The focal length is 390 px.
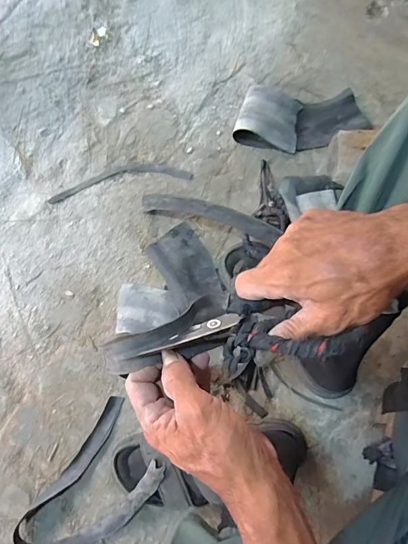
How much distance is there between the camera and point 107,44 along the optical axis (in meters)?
0.874

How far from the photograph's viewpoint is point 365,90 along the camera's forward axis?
0.844 m

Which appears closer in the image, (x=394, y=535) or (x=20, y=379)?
(x=394, y=535)

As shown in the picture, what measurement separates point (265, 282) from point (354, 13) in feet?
2.771

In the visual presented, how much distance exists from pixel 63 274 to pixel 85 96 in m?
0.383

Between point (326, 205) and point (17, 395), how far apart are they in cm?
62.9

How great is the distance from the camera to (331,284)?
0.953ft

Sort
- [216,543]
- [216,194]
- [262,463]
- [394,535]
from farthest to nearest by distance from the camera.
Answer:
1. [216,194]
2. [216,543]
3. [394,535]
4. [262,463]

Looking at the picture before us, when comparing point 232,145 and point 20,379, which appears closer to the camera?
point 20,379

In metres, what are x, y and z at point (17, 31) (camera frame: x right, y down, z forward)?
(-0.383, -0.474, 0.837)

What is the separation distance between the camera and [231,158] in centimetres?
78.2

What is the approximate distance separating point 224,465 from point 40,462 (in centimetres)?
45.1

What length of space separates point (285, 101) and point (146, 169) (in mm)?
285

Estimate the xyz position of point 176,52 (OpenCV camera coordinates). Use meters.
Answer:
(-0.065, -0.439, 0.881)

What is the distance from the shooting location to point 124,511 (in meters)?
0.521

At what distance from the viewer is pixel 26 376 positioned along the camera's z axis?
1.973ft

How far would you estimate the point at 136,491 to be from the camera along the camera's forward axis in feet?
1.712

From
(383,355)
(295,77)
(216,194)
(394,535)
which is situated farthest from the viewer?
(295,77)

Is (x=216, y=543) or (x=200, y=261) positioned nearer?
(x=216, y=543)

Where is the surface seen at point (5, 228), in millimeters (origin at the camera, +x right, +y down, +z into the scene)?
(-369, -75, 699)

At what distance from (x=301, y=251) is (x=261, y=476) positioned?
166mm

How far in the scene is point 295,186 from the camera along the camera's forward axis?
73.7 centimetres

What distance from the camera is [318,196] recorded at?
2.396 feet
